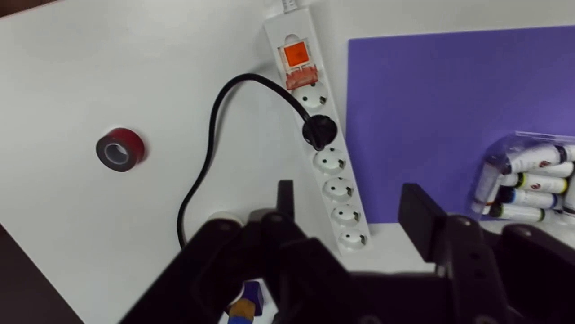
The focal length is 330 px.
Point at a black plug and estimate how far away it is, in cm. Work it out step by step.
Pixel: (320, 127)
Edge pixels: (308, 142), (331, 119)
Span in the image = sqrt((331 - 308)^2 + (142 - 119)^2) = 33 px
Actual span ≈ 3.7 cm
Depth = focal length * actual span / span in the image = 330 * 3.7 / 33 = 37.0 cm
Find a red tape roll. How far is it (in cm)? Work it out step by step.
Pixel: (120, 150)
Edge pixels: (103, 163), (139, 136)
Span in the image = sqrt((139 - 103)^2 + (163 - 136)^2) = 45 px
Actual span ≈ 5.6 cm
Depth = focal length * actual span / span in the image = 330 * 5.6 / 45 = 41.1 cm
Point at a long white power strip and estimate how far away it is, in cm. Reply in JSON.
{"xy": [290, 30], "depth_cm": 32.6}
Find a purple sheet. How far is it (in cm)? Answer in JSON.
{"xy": [448, 90], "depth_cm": 38.7}
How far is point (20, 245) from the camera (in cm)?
52.7
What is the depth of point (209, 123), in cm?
41.6
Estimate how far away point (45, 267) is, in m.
0.553
